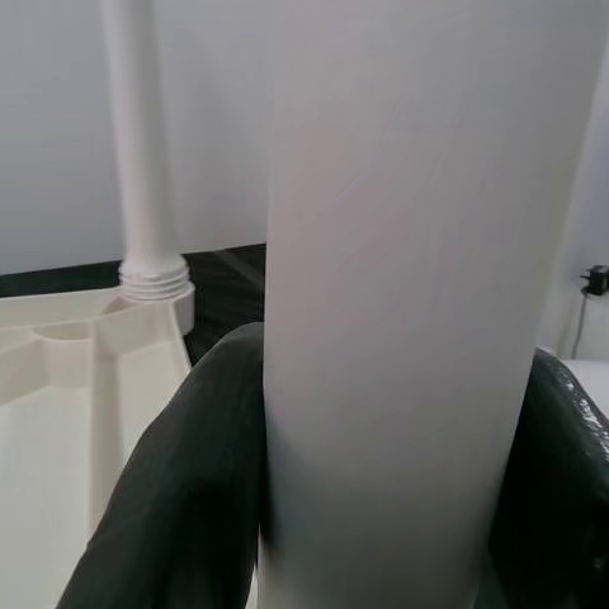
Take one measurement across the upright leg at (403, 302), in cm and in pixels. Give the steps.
Real span ≈ 3.2 cm
Edge pixels: (266, 298), (542, 308)
Span in pixels = √((542 - 266)² + (308 - 298)²) = 276 px
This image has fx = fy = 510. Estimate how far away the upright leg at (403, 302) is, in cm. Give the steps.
Distance = focal length × real span / span in pixels = 510 × 3.2 / 276 = 5.9 cm
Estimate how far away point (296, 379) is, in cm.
6.0
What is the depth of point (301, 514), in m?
0.064
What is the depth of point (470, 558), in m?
0.067
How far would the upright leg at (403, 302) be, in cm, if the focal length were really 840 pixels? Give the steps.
Distance = focal length × real span / span in pixels = 840 × 3.2 / 276 = 9.7 cm
